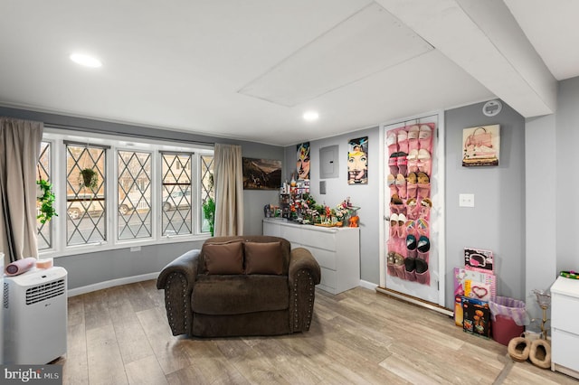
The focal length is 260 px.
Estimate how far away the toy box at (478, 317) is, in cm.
250.0
